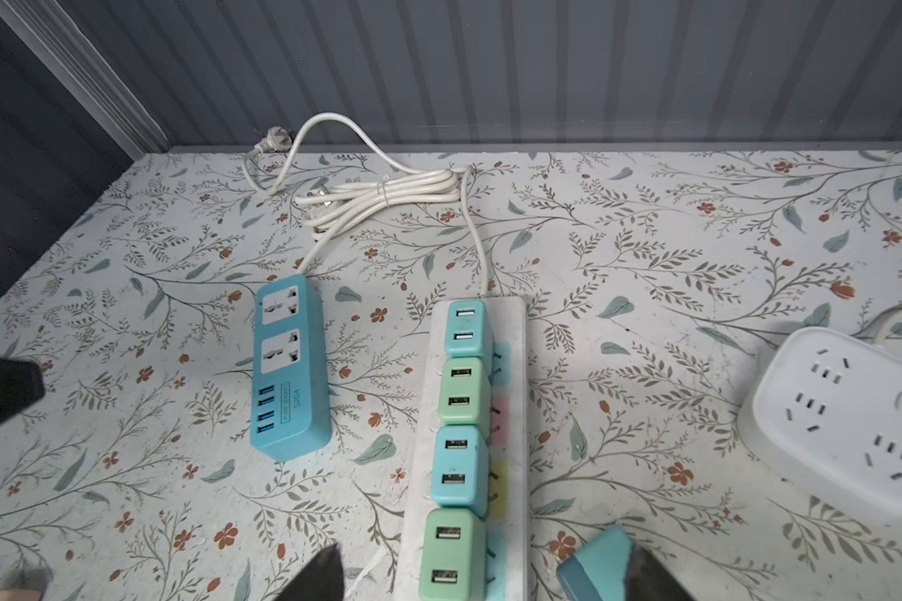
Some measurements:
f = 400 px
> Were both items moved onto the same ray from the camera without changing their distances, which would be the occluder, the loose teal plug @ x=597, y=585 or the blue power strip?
The loose teal plug.
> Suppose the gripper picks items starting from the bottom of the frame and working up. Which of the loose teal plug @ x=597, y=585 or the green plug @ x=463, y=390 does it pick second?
The green plug.
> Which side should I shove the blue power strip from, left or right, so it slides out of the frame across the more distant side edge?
Left.
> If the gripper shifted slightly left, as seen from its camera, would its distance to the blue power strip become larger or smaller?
Smaller.
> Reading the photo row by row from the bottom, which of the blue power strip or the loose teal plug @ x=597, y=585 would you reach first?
The loose teal plug.
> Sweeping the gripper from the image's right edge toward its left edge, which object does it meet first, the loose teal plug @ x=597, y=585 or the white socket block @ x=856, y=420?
The white socket block.
